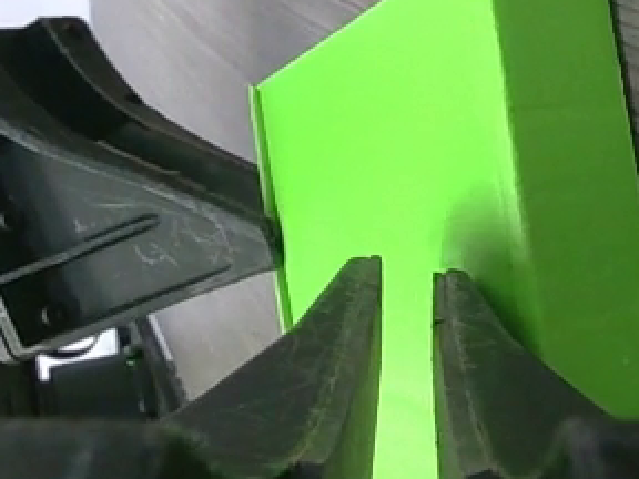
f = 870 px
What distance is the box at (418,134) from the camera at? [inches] 6.1 in
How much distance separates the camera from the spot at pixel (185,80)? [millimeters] 429 mm
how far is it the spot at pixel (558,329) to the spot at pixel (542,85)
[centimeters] 3.7 cm
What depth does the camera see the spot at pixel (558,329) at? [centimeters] 12.9 cm
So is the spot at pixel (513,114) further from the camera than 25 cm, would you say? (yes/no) no
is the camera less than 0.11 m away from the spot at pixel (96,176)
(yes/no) no
